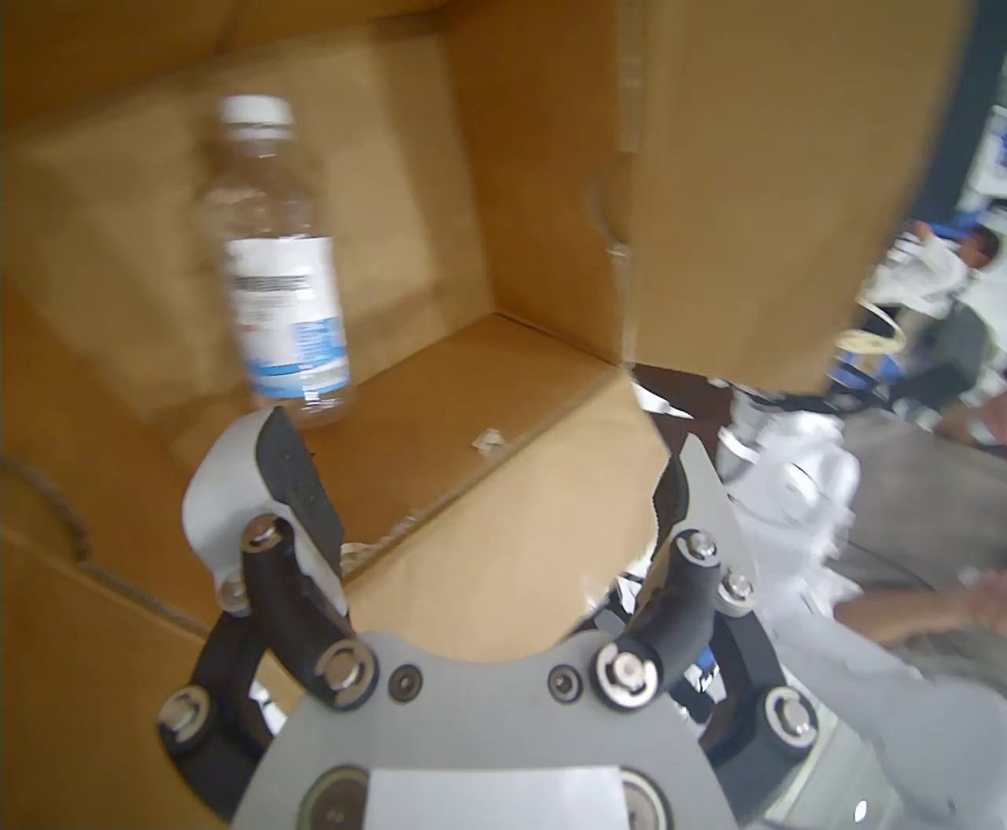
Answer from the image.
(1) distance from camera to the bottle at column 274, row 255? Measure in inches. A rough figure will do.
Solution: Around 8 inches
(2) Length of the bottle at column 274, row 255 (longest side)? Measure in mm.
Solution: Around 182 millimetres
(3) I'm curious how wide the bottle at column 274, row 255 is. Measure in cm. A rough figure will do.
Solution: Around 6 centimetres
